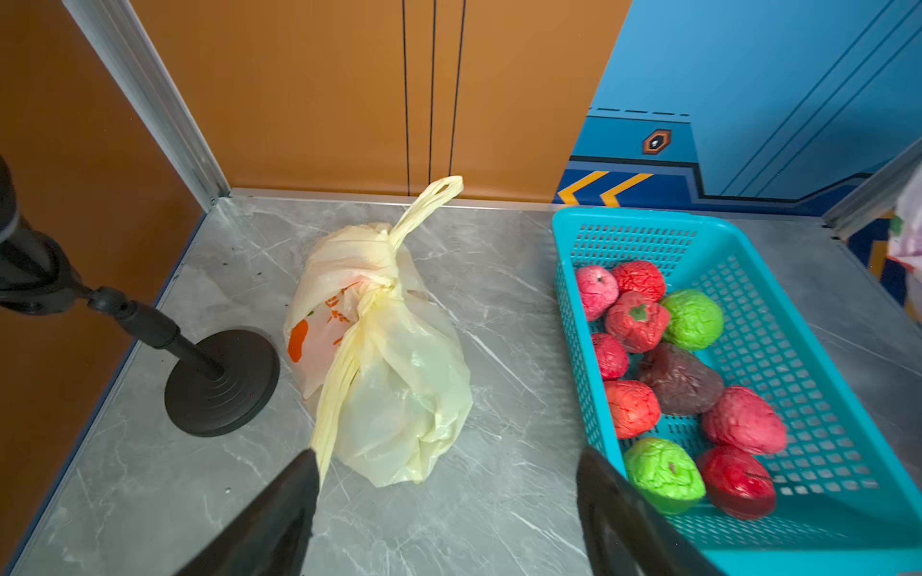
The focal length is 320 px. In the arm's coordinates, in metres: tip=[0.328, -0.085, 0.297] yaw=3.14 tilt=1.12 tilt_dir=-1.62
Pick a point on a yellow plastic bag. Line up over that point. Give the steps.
Yellow plastic bag: pixel (394, 380)
Spot straight below the gripper: (423, 522)
Error right in the image: about -0.033 m
Error up in the image: about 0.091 m
Image right, in the arm's axes = (cos(yaw), sin(yaw)) = (cos(3.14), sin(3.14)) = (-1.000, 0.002)
Image up, in the arm's axes = (-sin(yaw), cos(yaw)) = (-0.002, -1.000)
Move = error right * image right + error up * image up = -0.033 * (-1.000, 0.002) + 0.091 * (-0.002, -1.000) = (0.033, -0.091) m
New position = tip + move = (0.328, -0.085) + (0.033, -0.091) = (0.361, -0.176) m
Length of the move = sqrt(0.033^2 + (-0.091)^2) = 0.097 m
Already lined up (within 0.02 m)? 0.097 >= 0.02, so no
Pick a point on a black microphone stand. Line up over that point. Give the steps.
Black microphone stand: pixel (219, 385)
Spot straight below the gripper: (423, 522)
Error right in the image: about -0.232 m
Error up in the image: about 0.116 m
Image right, in the arm's axes = (cos(yaw), sin(yaw)) = (cos(3.14), sin(3.14)) = (-1.000, 0.002)
Image up, in the arm's axes = (-sin(yaw), cos(yaw)) = (-0.002, -1.000)
Move = error right * image right + error up * image up = -0.232 * (-1.000, 0.002) + 0.116 * (-0.002, -1.000) = (0.232, -0.116) m
New position = tip + move = (0.328, -0.085) + (0.232, -0.116) = (0.560, -0.201) m
Length of the move = sqrt(0.232^2 + (-0.116)^2) = 0.259 m
Already lined up (within 0.02 m)? 0.259 >= 0.02, so no
